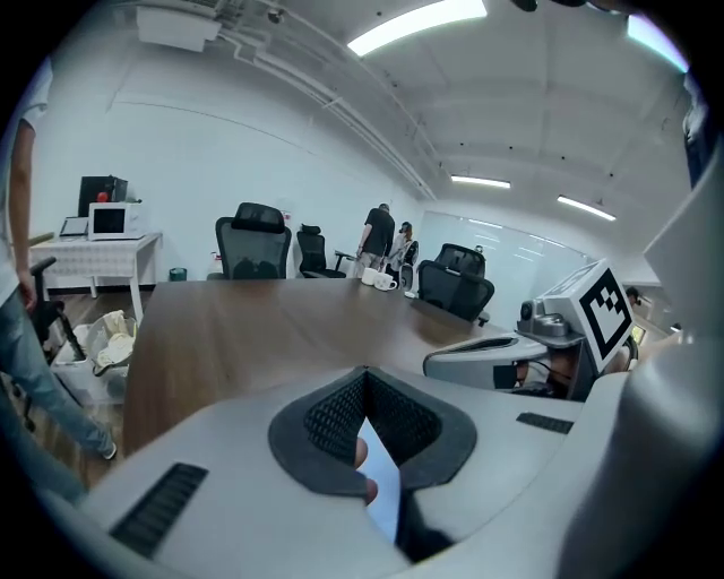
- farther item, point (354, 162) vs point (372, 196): point (372, 196)
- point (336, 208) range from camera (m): 3.45
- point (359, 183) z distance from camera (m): 3.72
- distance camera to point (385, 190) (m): 4.51
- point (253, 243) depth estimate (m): 1.09
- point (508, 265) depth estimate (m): 4.48
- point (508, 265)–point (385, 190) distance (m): 4.48
